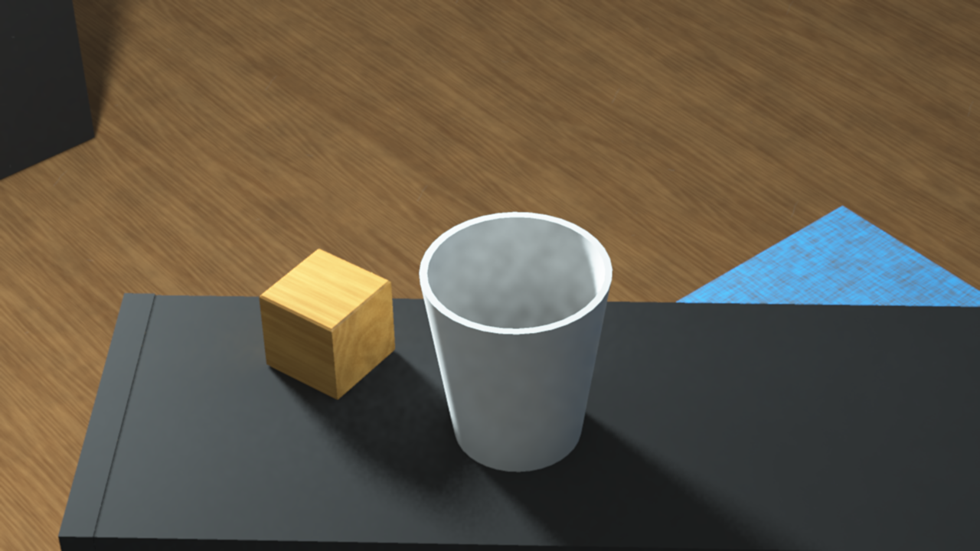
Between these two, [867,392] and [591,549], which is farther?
[867,392]

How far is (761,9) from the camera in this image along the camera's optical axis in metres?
3.351

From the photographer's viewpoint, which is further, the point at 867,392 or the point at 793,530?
the point at 867,392

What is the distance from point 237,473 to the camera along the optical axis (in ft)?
3.025

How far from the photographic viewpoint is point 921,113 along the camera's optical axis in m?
3.128

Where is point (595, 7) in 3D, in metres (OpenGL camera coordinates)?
(0.163, 0.415, -3.365)

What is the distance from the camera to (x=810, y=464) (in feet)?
3.018

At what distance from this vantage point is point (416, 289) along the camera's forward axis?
2842mm

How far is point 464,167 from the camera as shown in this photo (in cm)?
304.8

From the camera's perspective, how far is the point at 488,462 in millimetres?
920

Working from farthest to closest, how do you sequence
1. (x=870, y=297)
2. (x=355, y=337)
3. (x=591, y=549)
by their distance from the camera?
(x=870, y=297) > (x=355, y=337) > (x=591, y=549)

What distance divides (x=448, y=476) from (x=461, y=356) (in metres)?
0.067

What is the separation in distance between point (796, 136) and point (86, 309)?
3.363 ft

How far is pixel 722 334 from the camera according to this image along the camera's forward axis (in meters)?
0.986

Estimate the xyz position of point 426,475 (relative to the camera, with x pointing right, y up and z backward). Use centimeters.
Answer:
(-2.7, -8.5, -91.9)

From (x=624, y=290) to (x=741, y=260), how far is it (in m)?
0.168

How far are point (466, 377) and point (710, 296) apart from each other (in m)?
0.908
